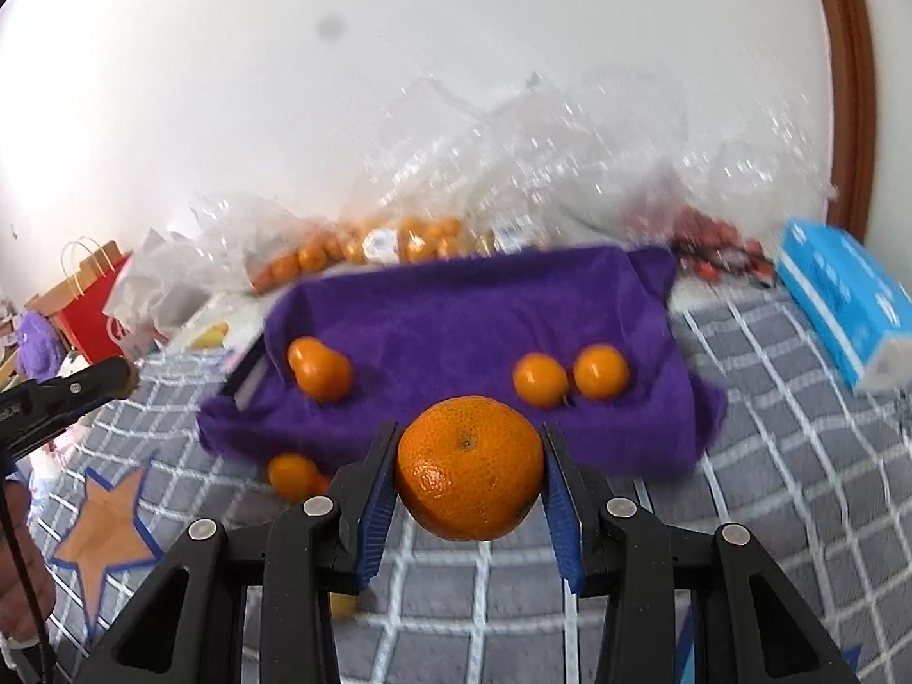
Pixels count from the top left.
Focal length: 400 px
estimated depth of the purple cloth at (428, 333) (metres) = 0.333
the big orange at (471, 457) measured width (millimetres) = 38
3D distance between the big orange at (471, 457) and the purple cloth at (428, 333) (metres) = 0.243
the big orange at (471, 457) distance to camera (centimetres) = 9.4
